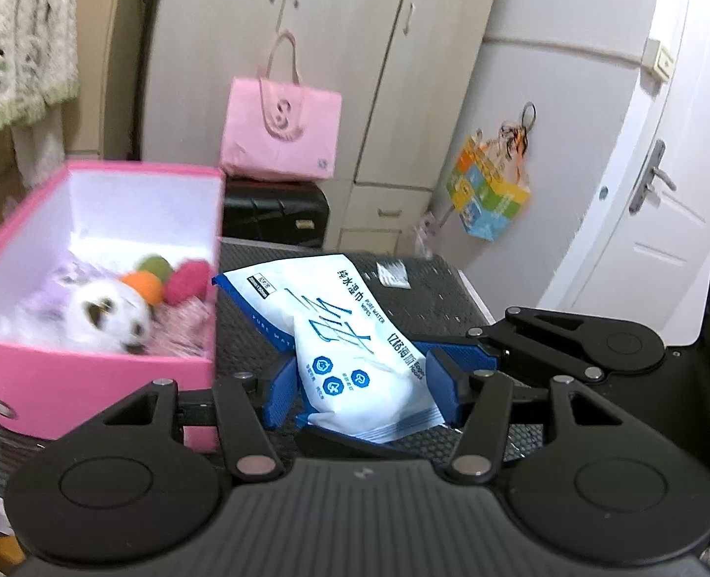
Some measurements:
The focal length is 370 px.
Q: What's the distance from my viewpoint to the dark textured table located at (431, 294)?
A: 48.5 cm
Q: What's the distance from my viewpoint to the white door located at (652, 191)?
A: 71.8 cm
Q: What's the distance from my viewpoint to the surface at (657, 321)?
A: 116.6 cm
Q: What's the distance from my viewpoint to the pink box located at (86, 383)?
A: 16.1 cm
